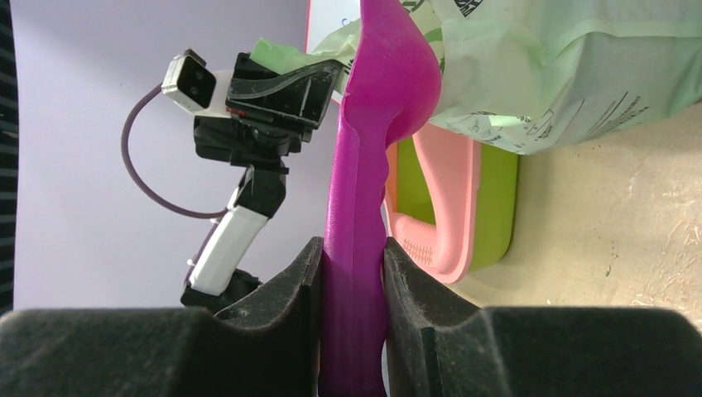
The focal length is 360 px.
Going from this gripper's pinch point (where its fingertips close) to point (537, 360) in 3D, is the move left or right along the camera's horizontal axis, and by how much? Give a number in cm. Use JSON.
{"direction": "right", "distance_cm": 1.7}

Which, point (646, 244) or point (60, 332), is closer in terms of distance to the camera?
point (60, 332)

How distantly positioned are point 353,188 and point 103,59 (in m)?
1.006

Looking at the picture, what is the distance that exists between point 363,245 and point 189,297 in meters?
0.527

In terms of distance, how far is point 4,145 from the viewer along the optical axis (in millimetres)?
2142

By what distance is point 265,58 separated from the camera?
35.7 centimetres

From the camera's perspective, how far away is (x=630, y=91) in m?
0.235

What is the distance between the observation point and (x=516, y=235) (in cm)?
46.5

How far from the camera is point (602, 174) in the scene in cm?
34.2

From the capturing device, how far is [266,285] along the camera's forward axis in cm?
9.2

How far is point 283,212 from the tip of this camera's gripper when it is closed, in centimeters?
85.1

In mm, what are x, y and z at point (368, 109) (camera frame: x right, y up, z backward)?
(5, 41, -154)

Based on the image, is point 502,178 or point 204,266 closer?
point 502,178

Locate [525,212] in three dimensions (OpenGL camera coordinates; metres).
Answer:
(0.210, -0.009, -0.449)

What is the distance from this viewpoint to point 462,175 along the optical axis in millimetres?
422

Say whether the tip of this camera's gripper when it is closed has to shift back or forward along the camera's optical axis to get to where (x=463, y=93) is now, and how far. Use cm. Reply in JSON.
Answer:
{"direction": "forward", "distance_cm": 6.5}

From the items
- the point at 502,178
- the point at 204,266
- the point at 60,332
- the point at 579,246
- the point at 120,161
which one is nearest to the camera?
the point at 60,332

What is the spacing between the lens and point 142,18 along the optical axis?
865mm

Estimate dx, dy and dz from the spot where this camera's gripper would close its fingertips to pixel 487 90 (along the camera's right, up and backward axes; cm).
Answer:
(8.0, 8.4, -6.7)

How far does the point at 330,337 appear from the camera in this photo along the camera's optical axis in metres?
0.113

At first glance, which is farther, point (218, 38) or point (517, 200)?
point (218, 38)

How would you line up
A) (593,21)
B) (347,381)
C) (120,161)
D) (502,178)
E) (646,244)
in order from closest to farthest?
(347,381), (593,21), (646,244), (502,178), (120,161)

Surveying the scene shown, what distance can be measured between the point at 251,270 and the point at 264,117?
0.676 m

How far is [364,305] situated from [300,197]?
88.3 cm

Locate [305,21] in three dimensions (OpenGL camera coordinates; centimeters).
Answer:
(-14.0, 48.7, -94.7)

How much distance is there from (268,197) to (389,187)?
24.8 centimetres

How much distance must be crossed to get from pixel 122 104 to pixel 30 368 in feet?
3.399
